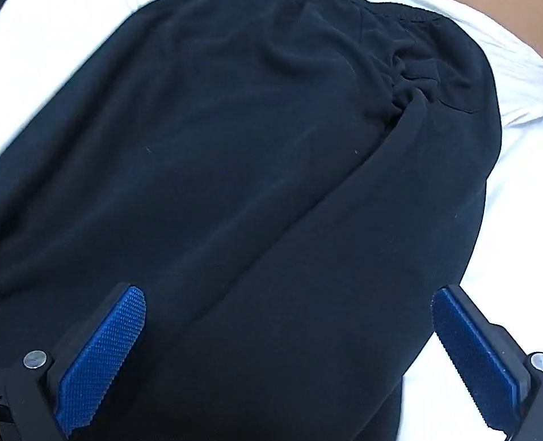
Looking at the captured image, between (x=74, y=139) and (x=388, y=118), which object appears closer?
(x=74, y=139)

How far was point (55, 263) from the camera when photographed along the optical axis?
0.511 ft

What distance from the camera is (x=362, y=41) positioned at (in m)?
0.346

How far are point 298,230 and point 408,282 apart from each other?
7.3 centimetres

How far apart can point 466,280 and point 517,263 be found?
0.073m

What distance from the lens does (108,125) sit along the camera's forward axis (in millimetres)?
225

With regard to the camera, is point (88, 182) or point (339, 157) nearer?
point (88, 182)

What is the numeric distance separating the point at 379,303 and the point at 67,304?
162 mm

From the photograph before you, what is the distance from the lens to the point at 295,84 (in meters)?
0.280

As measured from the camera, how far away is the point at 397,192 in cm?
22.6

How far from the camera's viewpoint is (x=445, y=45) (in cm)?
41.7

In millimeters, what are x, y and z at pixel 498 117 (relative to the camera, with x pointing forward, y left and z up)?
(346, -275, 119)

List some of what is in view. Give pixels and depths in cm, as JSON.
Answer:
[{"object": "black trousers", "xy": [238, 157], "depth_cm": 20.6}]

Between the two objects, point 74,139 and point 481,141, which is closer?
point 74,139

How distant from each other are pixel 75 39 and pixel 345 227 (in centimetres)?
32.5

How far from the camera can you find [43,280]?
15.1 centimetres

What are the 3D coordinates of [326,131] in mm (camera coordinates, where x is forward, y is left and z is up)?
(229, -37, 60)

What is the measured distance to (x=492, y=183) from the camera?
30.3cm
